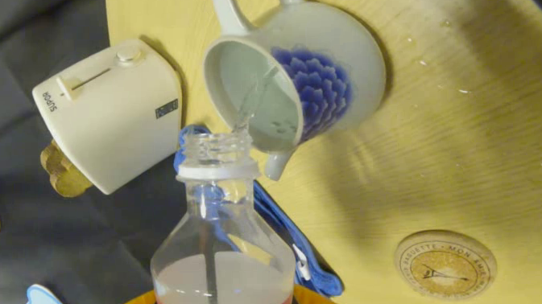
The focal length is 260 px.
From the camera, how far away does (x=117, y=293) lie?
12.30 inches

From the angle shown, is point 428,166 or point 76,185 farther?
point 76,185

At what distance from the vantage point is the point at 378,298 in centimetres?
27.5

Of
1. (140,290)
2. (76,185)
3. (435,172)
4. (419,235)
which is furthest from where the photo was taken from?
(140,290)

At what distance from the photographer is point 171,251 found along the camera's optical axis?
9.0 centimetres

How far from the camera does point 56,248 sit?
29.4 centimetres

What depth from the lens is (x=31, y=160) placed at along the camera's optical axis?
329mm

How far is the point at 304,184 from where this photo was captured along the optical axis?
26.0 centimetres

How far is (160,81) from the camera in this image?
0.864ft

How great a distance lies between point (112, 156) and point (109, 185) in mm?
83

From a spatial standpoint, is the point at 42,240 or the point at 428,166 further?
the point at 42,240

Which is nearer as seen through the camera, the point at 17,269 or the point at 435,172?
the point at 435,172

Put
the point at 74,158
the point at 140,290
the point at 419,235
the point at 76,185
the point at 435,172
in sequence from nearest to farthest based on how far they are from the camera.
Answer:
the point at 435,172 < the point at 419,235 < the point at 74,158 < the point at 76,185 < the point at 140,290

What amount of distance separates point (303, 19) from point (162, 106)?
0.730ft

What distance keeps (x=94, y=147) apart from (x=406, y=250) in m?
0.335

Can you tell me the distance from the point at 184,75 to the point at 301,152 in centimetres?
17.6

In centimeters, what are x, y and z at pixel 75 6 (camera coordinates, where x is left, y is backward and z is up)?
(44.1, -39.9, 44.2)

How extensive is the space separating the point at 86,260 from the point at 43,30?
0.610 m

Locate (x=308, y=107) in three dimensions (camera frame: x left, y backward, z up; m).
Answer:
(-0.015, -0.100, 0.020)

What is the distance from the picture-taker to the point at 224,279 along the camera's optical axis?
82mm

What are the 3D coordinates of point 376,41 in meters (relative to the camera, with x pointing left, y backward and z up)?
(-0.065, -0.129, 0.074)

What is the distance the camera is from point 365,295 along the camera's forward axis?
294 millimetres

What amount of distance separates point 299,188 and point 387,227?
10.4 centimetres
